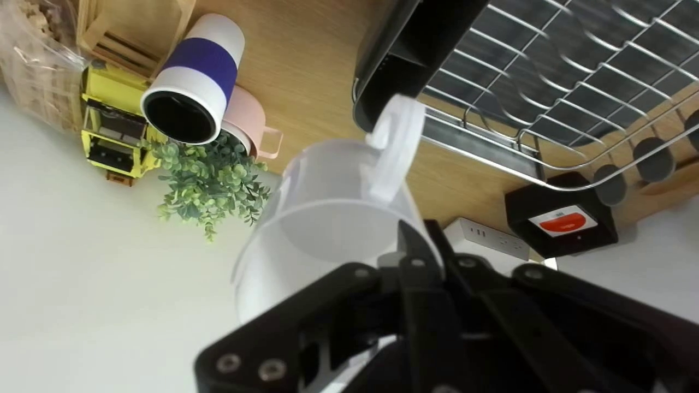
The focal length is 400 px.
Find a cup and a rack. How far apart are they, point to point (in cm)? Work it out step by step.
Cup: at (185, 99), depth ≈ 46.6 cm
Rack: at (569, 78), depth ≈ 50.7 cm
Gap across the image ≈ 46.9 cm
Depth gap = 50.7 - 46.6 = 4.1 cm
Total distance = √(gap across the image² + depth gap²) = √(46.9² + 4.1²) = 47.1 cm
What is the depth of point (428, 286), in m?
0.109
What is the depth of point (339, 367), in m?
0.113
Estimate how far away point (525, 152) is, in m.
0.573
